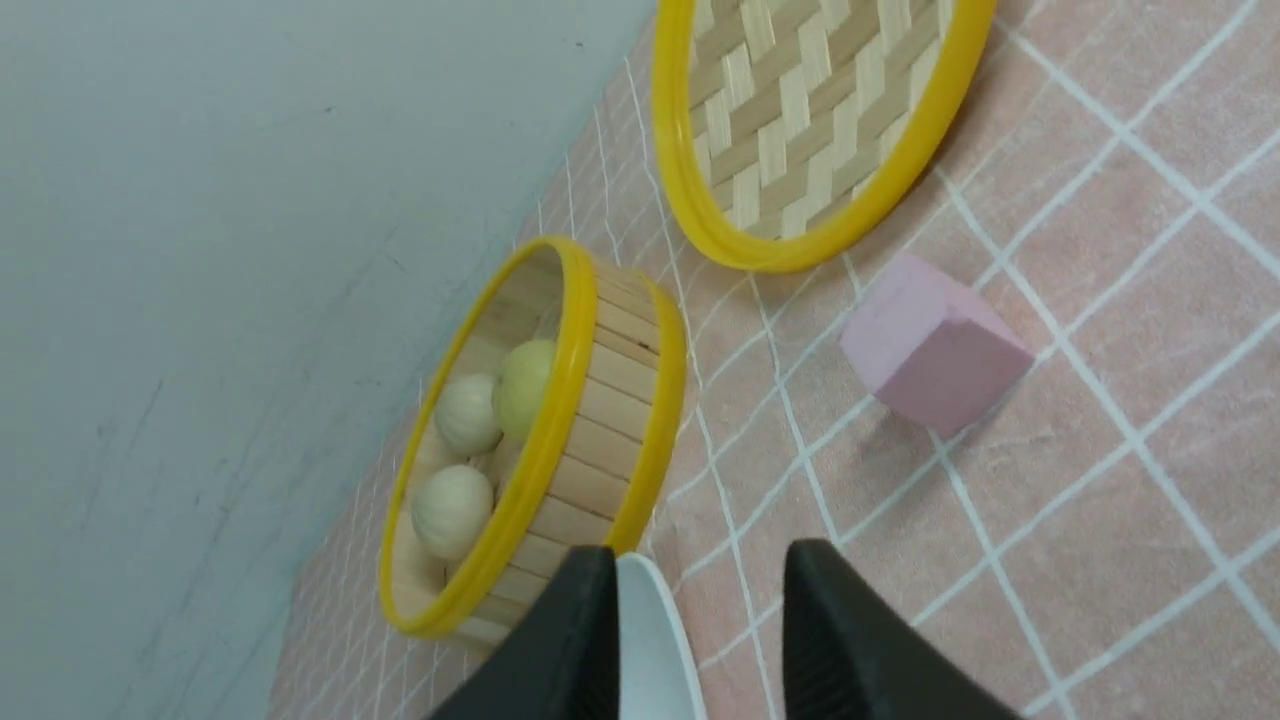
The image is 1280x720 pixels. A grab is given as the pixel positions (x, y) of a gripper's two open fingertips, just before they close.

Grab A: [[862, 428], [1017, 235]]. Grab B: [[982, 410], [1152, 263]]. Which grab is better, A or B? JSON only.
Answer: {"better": "A", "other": "finger_hits_object"}

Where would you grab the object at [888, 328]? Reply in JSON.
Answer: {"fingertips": [[889, 421], [1020, 283]]}

